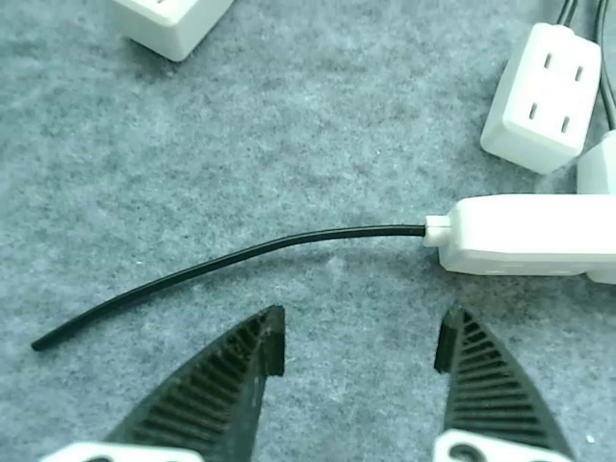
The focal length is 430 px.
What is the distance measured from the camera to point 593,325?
15.1 cm

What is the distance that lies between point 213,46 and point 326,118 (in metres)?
0.053

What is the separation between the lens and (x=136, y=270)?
0.147 meters

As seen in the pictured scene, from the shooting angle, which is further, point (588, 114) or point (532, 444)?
point (588, 114)

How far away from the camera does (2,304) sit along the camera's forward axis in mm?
142

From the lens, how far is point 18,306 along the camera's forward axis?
0.467 ft

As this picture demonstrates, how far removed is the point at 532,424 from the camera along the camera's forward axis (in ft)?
0.270

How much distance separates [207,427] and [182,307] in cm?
7.0

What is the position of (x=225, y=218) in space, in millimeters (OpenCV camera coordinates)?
(-33, -4, 153)

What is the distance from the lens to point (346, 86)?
0.168m

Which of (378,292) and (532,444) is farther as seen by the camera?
(378,292)

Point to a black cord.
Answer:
(242,254)

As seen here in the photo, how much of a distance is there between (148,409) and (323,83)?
13.0 cm

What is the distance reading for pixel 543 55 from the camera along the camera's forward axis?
0.154 m

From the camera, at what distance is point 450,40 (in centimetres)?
17.6

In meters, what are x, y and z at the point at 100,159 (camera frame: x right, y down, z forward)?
(-0.078, -0.026, 0.155)

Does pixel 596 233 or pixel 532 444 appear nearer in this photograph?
pixel 532 444

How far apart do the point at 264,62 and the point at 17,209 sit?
0.337 ft
